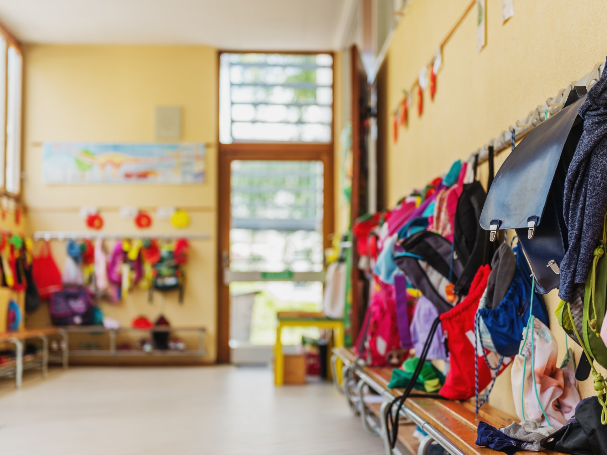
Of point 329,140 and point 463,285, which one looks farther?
point 329,140

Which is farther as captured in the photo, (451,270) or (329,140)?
(329,140)

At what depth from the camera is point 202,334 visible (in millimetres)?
7544

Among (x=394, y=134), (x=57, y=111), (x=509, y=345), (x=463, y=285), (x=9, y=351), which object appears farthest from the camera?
(x=57, y=111)

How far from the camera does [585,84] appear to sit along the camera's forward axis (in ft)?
5.95

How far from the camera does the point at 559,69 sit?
7.10ft

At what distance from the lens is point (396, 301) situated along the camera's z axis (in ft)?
10.6

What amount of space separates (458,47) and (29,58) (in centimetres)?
617

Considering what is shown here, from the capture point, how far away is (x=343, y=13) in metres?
7.02

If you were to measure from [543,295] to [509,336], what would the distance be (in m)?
0.24

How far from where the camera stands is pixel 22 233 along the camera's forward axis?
7.64 m

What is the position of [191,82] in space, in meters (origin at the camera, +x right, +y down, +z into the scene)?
(-1.37, -1.76, 7.93)

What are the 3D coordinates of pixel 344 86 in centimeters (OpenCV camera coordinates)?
(46, -157, 726)

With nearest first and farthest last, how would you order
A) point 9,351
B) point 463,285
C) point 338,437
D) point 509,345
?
point 509,345
point 463,285
point 338,437
point 9,351

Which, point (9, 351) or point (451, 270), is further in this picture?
point (9, 351)

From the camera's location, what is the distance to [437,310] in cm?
283

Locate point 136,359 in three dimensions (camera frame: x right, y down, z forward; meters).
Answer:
(-1.94, 1.53, 7.57)

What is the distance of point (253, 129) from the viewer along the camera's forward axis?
8.08 meters

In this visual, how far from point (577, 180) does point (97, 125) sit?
23.4 ft

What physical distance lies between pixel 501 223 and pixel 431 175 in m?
2.04

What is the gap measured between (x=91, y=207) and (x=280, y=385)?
3319mm

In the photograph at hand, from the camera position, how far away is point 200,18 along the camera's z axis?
7141 mm

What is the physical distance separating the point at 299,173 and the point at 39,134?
10.3 feet
